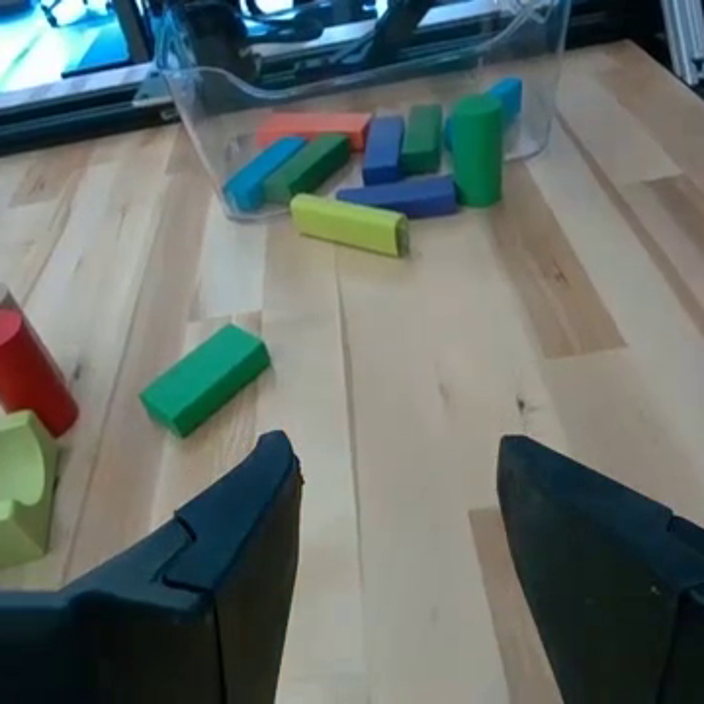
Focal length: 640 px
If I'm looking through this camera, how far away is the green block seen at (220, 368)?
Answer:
12.1 inches
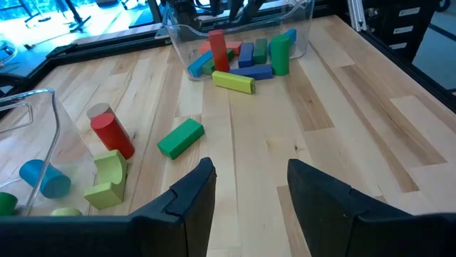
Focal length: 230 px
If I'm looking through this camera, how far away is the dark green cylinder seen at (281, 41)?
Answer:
14.1 inches
